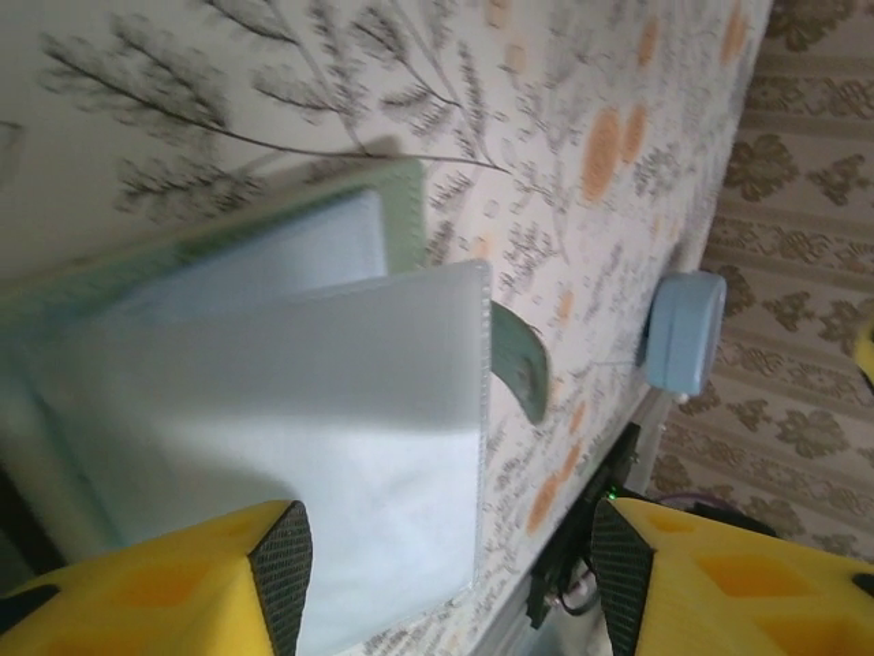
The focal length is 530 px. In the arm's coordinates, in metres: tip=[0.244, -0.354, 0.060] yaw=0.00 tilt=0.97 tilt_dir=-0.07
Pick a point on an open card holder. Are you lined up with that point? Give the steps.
Open card holder: pixel (275, 397)
Going straight down, the gripper lands at: (306, 446)
Offset right in the picture ≈ -0.004 m
Offset up in the picture ≈ 0.015 m
Picture right, in the arm's axes = (cos(yaw), sin(yaw)) = (cos(0.00), sin(0.00)) = (1.000, 0.000)
Picture up, in the arm's axes = (-sin(yaw), cos(yaw)) = (0.000, 1.000)
Move = offset right × picture right + offset up × picture up = -0.004 × (1.000, 0.000) + 0.015 × (0.000, 1.000) = (-0.004, 0.015) m
New position = tip + move = (0.244, -0.354) + (-0.004, 0.015) = (0.240, -0.339) m
Length of the move = √((-0.004)² + 0.015²) = 0.016 m
Lined up (within 0.02 m)? 0.016 < 0.02, so yes
